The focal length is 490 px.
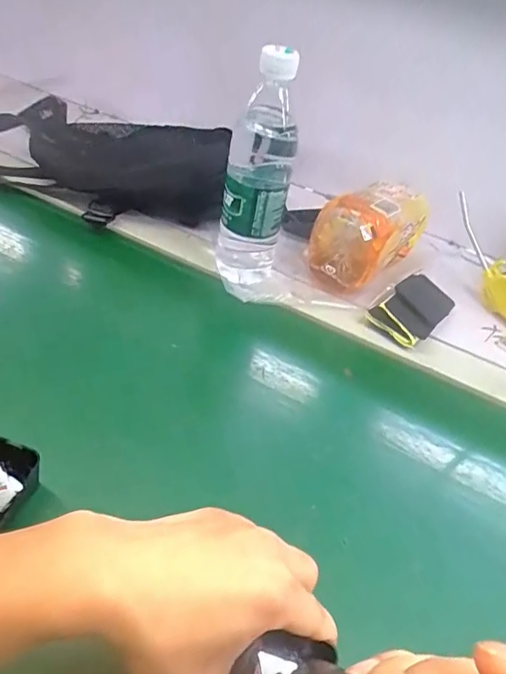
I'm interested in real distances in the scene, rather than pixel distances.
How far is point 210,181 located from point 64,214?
0.605 ft

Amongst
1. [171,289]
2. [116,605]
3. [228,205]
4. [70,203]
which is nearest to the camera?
[116,605]

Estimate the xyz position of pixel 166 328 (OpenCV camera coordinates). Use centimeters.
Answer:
(-9.9, -0.9, 56.3)

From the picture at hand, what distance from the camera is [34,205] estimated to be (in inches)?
24.20

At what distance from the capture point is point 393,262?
1.973 feet

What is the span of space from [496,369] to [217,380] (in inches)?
11.99

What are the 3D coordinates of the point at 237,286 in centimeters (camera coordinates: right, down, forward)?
(-1.7, -5.5, 53.9)

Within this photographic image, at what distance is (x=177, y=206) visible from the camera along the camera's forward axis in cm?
63.4

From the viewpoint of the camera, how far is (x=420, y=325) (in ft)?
1.716

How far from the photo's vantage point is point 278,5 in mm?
477

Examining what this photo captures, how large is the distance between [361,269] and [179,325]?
212 millimetres

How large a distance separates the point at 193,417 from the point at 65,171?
0.479 metres

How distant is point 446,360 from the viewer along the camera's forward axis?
50.3 centimetres

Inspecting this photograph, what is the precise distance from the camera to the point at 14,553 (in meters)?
0.218

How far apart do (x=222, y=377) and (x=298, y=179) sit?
0.332 m

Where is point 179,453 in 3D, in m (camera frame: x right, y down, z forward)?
(-0.092, 0.146, 0.613)

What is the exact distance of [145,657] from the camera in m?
0.212

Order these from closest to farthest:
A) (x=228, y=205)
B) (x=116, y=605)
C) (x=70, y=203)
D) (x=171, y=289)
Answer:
(x=116, y=605)
(x=228, y=205)
(x=171, y=289)
(x=70, y=203)

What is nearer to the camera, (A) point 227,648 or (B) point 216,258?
(A) point 227,648

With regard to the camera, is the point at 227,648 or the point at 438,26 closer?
the point at 227,648

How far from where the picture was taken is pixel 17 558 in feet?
0.703

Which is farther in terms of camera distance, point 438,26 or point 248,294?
point 438,26

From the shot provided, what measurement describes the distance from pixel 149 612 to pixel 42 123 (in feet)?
2.220
